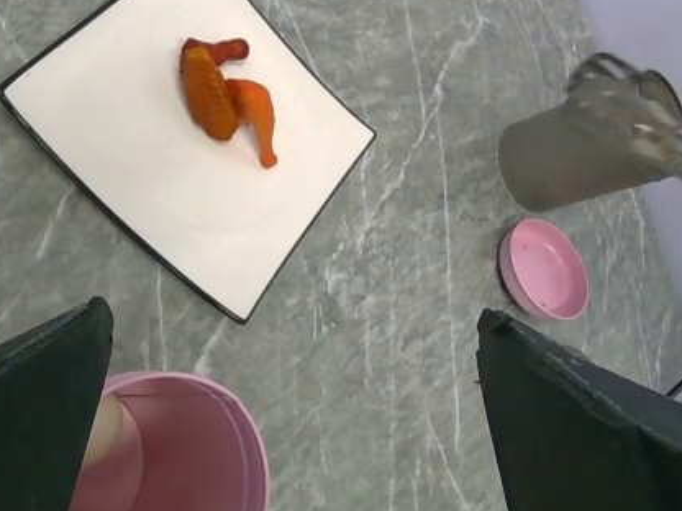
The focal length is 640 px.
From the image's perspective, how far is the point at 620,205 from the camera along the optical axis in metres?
0.855

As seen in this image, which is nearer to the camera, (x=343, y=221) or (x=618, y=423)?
(x=618, y=423)

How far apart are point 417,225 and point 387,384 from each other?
0.152 meters

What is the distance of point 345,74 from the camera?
1.907 ft

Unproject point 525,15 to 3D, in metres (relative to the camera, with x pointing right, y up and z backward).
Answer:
(0.227, 0.297, -0.794)

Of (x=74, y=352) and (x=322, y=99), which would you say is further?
(x=322, y=99)

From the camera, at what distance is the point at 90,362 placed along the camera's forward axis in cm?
13.6

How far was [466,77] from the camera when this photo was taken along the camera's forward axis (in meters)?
0.695

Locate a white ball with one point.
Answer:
(105, 423)

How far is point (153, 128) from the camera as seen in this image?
0.439m

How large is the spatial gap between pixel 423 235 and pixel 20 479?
0.522 meters

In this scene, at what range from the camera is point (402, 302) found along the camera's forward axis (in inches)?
22.60

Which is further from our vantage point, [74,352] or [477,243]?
[477,243]

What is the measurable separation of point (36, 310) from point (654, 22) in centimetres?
86.8

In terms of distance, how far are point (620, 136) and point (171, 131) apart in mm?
304

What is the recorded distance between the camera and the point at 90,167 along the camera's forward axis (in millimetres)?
404

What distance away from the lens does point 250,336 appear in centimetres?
47.2

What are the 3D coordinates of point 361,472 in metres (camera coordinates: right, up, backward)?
(0.016, -0.173, -0.513)

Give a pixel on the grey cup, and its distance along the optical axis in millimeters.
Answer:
[566, 149], 647 millimeters
